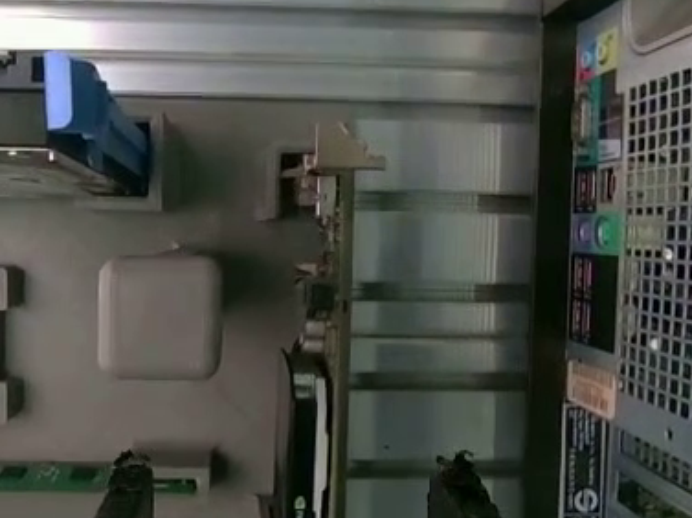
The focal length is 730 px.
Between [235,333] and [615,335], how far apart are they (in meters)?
0.15

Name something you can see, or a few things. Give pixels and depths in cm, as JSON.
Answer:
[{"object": "gpu", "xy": [305, 419], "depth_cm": 23.7}]

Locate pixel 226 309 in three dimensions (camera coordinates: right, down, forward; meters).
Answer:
(-0.051, 0.022, 0.307)

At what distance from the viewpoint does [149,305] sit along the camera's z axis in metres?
0.17

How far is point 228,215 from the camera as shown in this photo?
0.31 metres

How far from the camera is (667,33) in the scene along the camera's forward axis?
255 mm

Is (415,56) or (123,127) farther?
(415,56)

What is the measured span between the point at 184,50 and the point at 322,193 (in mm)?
118

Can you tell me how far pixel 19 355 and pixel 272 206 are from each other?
127mm

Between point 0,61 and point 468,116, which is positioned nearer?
point 0,61

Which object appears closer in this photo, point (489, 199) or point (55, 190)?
point (55, 190)

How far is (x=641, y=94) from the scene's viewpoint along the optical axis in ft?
0.88

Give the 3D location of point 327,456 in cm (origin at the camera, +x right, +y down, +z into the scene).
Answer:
(-0.6, 6.5, 24.0)

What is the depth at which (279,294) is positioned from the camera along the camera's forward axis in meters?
0.31

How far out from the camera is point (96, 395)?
299 millimetres

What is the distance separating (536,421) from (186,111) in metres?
0.20

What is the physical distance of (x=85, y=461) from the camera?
0.30m

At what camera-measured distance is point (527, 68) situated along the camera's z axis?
1.078 ft
